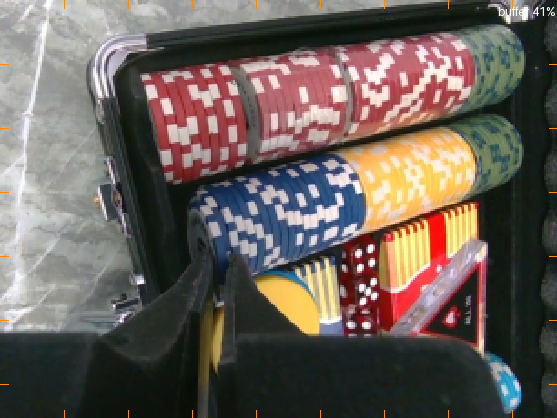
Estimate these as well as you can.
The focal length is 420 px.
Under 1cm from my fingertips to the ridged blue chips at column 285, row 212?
No
